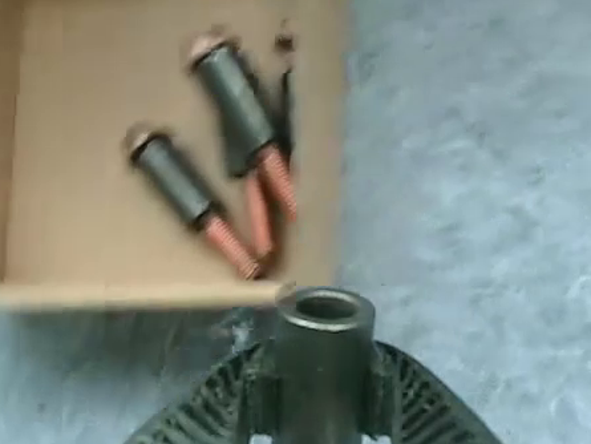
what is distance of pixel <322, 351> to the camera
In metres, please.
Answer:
0.107 metres
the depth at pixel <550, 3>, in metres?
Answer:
0.205 metres
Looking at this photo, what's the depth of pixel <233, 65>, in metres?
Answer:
0.207 metres
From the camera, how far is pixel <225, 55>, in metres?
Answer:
0.206 metres
